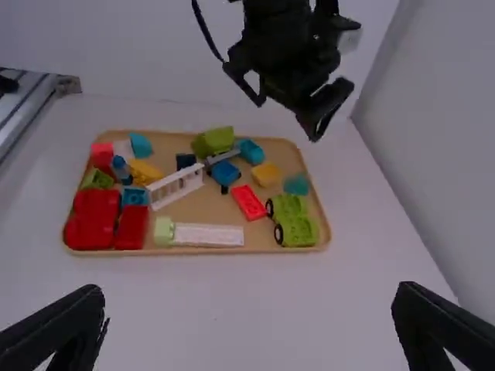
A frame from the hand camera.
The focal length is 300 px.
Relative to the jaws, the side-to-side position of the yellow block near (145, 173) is sixteen centimetres left.
